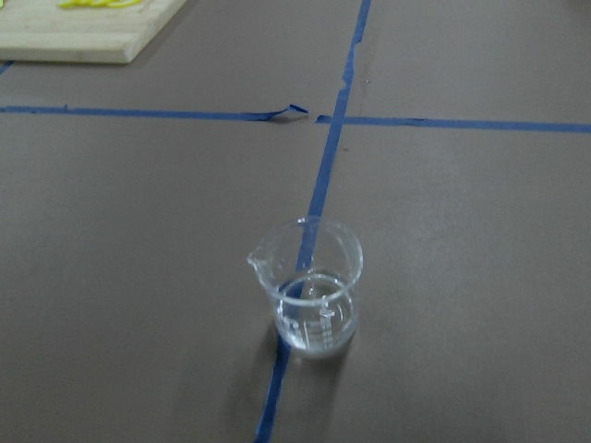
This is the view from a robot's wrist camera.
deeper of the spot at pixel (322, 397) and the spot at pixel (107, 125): the spot at pixel (107, 125)
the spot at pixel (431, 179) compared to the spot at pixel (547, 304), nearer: the spot at pixel (547, 304)
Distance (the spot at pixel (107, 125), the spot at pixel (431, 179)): 28.7 cm
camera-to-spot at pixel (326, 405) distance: 21.2 cm
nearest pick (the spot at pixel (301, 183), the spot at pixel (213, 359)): the spot at pixel (213, 359)
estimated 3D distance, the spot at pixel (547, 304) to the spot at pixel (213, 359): 18.5 cm
